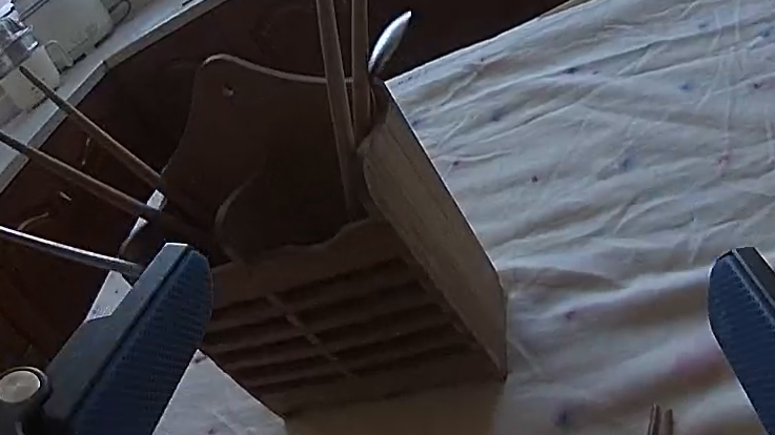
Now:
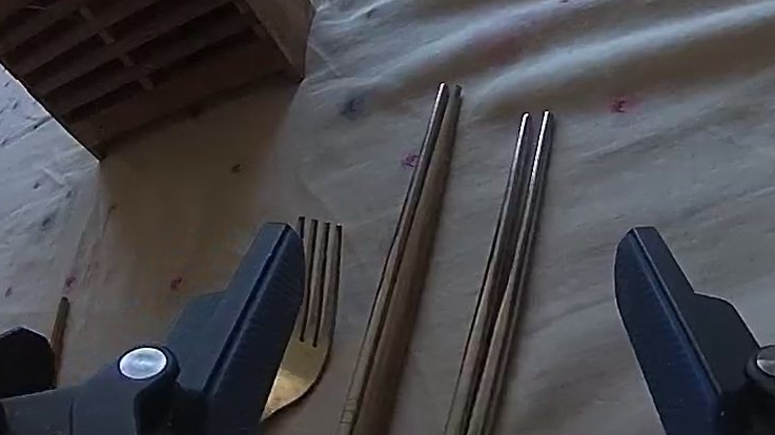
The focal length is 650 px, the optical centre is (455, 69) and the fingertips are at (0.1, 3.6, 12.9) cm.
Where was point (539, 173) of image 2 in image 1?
out of view
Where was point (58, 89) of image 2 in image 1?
[251, 368]
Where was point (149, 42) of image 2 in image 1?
[358, 346]
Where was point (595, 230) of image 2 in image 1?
out of view
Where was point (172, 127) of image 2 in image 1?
[369, 406]
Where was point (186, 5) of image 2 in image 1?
[401, 323]
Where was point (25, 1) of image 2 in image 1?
[227, 302]
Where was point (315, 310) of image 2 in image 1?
out of view
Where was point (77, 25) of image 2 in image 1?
[281, 326]
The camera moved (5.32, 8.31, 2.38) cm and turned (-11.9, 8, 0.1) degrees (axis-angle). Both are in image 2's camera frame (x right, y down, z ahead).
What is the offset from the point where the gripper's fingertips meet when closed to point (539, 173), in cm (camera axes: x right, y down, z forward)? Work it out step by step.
Match in image 1: out of view, so can't triangulate
Depth by eye ≈ 20.1 cm
Right of the camera = (x − centre x) × depth / focal length = (539 − 455) × 20.1 / 650 = 2.6 cm
Down from the camera = (y − centre y) × depth / focal length = (173 − 69) × 20.1 / 650 = 3.2 cm
Offset = (right, down, depth) − fingertips = (2.6, 3.2, 20.1) − (0.1, 3.6, 12.9) = (2.5, -0.4, 7.2) cm
If I closed now, would that point be between the fingertips? no
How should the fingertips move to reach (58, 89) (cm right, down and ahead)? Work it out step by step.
Match in image 1: (251, 368)
Lens distortion: too large to triangulate
Depth by eye ≈ 28.8 cm
Right of the camera ≈ -20.3 cm
Down from the camera ≈ 1.0 cm
Offset = (right, down, depth) − fingertips = (-20.3, 1.0, 28.8) − (0.1, 3.6, 12.9) = (-20.4, -2.6, 15.9) cm
If I closed now, would that point be between the fingertips? no
